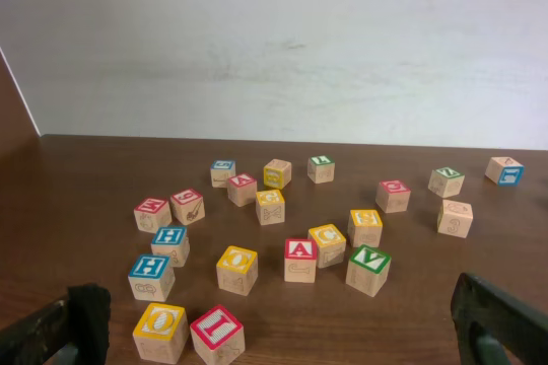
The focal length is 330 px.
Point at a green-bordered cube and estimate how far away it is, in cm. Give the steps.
Position in the image: (369, 262)
Endpoints: (357, 289), (377, 249)
Size in the image = sqrt((377 - 357)^2 + (289 - 249)^2) = 45 px
True size: about 4.2 cm
Depth = focal length * true size / size in the image = 330 * 4.2 / 45 = 30.8 cm
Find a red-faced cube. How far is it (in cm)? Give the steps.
Position in the image: (151, 211)
Endpoints: (137, 224), (167, 205)
Size in the image = sqrt((167 - 137)^2 + (224 - 205)^2) = 36 px
True size: about 4.2 cm
Depth = focal length * true size / size in the image = 330 * 4.2 / 36 = 38.5 cm
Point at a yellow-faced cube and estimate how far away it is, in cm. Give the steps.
Position in the image: (160, 334)
Endpoints: (134, 328), (187, 337)
Size in the image = sqrt((187 - 134)^2 + (337 - 328)^2) = 54 px
True size: about 4.1 cm
Depth = focal length * true size / size in the image = 330 * 4.1 / 54 = 25.1 cm
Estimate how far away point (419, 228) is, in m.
0.395
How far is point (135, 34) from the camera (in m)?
0.561
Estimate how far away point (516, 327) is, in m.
0.069
